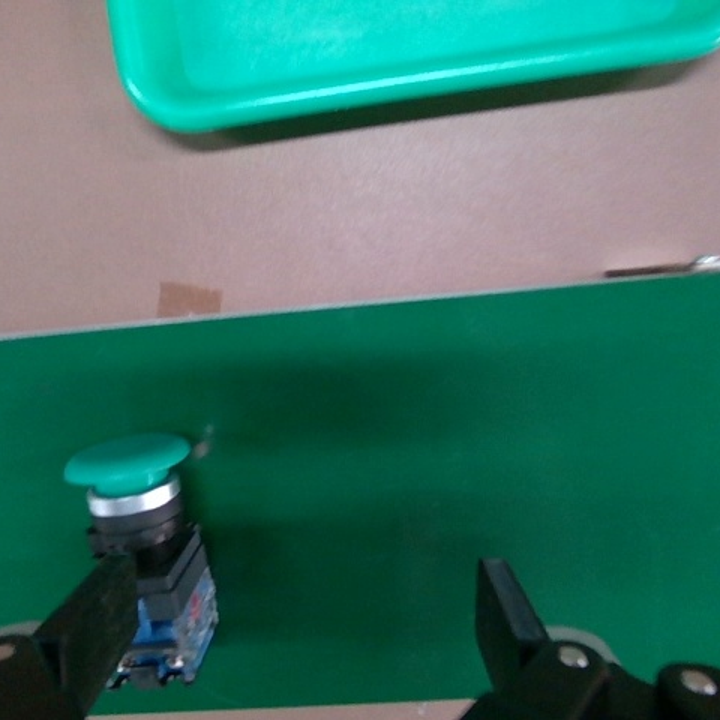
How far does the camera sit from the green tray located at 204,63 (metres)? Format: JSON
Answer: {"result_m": 0.251}
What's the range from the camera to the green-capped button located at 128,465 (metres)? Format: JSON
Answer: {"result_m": 0.181}
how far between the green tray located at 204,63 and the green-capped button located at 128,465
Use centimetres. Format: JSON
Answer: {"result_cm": 17.7}
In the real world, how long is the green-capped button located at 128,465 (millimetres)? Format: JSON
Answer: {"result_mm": 38}
